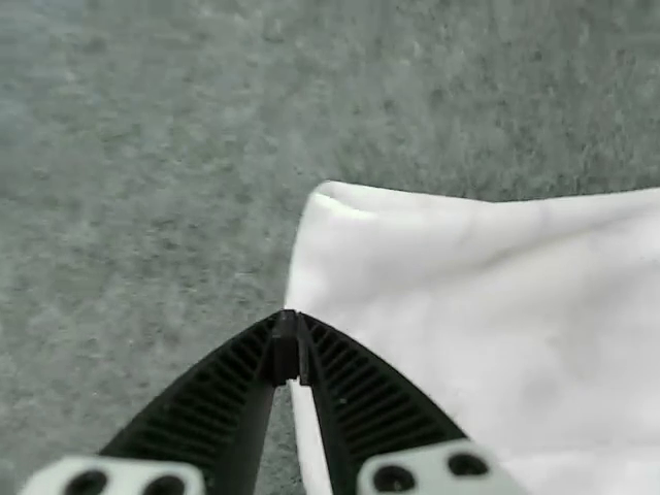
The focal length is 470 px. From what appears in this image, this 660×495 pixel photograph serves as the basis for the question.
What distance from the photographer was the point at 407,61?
0.514 feet

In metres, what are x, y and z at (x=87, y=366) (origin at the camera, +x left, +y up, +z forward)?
(0.083, -0.044, 0.169)

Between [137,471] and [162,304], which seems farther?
[162,304]

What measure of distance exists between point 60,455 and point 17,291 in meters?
0.06

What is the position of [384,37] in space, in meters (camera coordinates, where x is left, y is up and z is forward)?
(-0.021, 0.067, 0.154)

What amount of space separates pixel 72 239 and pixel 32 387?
57mm

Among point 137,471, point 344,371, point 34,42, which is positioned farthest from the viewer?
point 34,42

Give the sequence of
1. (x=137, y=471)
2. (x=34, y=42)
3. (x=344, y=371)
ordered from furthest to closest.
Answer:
1. (x=34, y=42)
2. (x=344, y=371)
3. (x=137, y=471)

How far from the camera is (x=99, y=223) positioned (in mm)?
160

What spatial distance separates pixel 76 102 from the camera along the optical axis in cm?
15.1

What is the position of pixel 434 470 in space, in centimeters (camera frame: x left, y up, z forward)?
(-1.8, -3.5, 7.2)

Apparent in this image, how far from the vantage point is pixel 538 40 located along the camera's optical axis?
0.16m

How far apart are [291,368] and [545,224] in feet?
0.34

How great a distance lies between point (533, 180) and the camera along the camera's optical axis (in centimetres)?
16.9

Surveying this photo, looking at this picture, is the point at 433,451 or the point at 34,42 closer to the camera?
the point at 433,451

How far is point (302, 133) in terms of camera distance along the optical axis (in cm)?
15.9

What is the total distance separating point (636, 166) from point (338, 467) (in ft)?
0.52

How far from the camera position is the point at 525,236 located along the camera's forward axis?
16.1 cm

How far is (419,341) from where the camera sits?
16.7cm

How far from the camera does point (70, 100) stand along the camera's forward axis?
151 millimetres

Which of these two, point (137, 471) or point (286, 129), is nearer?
point (137, 471)

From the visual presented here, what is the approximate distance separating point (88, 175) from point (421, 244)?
11.3 centimetres

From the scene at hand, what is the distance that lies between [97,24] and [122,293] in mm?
88
